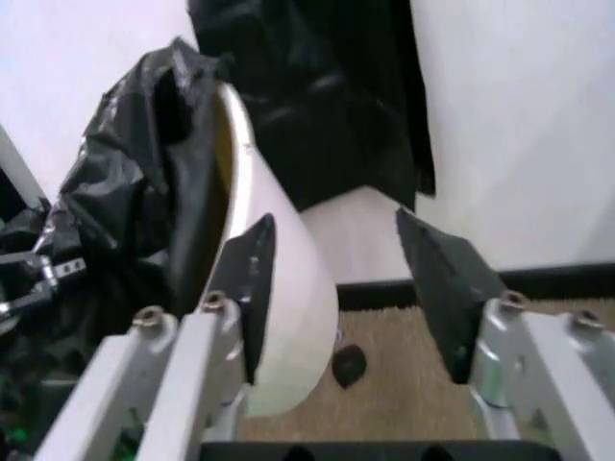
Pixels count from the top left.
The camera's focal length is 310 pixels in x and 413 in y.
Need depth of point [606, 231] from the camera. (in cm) 44.9 centimetres
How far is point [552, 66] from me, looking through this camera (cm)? 38.3 centimetres
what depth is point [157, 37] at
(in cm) 51.4 centimetres
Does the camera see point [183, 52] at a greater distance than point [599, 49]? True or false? false
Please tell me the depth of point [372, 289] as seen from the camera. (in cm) 61.6 centimetres
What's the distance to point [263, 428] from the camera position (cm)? 54.4 centimetres
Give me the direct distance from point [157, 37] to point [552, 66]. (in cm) 57.9 centimetres
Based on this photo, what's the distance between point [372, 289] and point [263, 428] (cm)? 27.9 centimetres
